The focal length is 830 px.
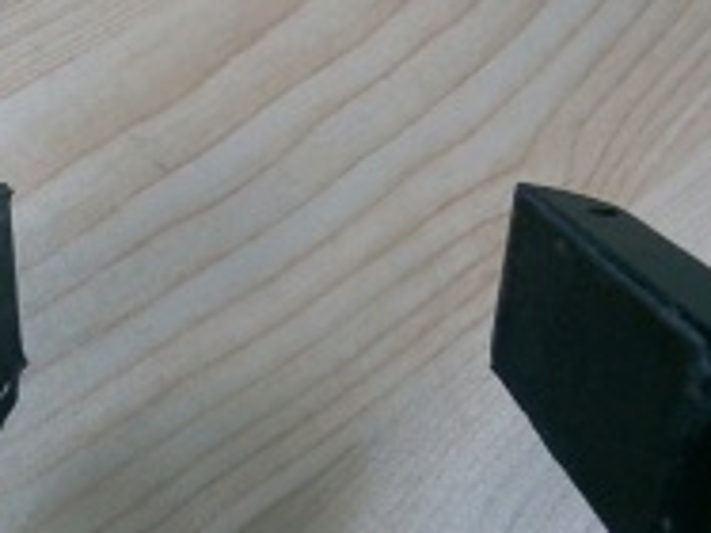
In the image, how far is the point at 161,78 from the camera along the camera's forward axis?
15.1 cm

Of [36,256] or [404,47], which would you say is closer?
[36,256]

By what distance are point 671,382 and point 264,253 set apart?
75mm

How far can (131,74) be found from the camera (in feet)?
0.49

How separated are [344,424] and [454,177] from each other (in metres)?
0.05

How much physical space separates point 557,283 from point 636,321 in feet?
0.05

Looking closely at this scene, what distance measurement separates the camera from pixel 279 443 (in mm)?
127

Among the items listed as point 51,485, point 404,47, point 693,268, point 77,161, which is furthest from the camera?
point 404,47

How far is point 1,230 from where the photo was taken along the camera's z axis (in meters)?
0.09

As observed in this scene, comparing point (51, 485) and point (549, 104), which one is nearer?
point (51, 485)

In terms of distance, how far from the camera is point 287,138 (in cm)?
15.2

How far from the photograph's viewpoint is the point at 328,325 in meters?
0.14

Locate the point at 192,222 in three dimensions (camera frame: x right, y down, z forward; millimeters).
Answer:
(-28, -8, 140)

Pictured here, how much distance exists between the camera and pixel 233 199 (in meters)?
0.14

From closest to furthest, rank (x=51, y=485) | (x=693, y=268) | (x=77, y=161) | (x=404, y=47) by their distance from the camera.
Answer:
1. (x=693, y=268)
2. (x=51, y=485)
3. (x=77, y=161)
4. (x=404, y=47)

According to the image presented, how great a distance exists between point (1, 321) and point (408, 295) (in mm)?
71

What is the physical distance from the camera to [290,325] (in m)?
0.14

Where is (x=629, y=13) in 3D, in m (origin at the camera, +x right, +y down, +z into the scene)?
(0.056, -0.053, 0.187)

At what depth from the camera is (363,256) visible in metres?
0.14

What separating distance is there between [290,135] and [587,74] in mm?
64

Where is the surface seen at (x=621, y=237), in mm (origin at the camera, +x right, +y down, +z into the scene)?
(28, -3, 97)

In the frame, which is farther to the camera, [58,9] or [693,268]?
[58,9]
